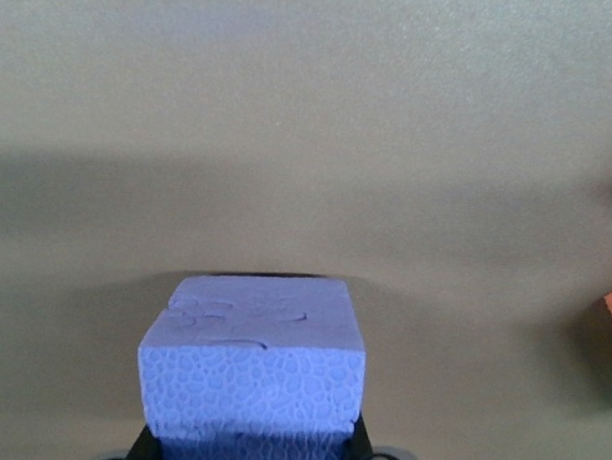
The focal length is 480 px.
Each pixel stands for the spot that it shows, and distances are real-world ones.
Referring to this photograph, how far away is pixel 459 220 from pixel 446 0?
0.077 metres

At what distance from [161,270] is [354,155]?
86 millimetres

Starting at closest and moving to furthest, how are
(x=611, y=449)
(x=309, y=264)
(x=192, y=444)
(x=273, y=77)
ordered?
(x=192, y=444), (x=273, y=77), (x=309, y=264), (x=611, y=449)

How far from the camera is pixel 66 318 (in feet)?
0.621

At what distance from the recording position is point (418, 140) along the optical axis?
0.176 m

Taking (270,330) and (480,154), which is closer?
(270,330)

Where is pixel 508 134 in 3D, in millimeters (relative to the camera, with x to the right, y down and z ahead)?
(73, -35, 177)

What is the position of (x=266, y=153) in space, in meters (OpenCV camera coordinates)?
(-0.014, -0.028, 0.174)

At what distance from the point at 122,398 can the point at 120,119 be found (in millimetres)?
117

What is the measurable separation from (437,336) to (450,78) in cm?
10.1

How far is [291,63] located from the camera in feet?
0.544

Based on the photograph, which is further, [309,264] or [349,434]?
[309,264]

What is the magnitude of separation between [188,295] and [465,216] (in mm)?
107

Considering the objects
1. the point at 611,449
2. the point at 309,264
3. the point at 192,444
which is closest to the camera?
the point at 192,444

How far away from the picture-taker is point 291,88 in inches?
6.62

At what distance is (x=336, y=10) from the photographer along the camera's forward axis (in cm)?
16.2

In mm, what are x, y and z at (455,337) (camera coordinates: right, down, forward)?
(62, 45, 199)

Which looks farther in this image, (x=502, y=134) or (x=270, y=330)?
(x=502, y=134)

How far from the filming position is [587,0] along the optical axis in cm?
16.6

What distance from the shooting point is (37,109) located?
0.166 metres

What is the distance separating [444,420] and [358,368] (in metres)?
0.117

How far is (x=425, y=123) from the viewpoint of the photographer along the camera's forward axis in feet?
0.571

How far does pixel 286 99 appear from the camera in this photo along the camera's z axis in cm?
16.9
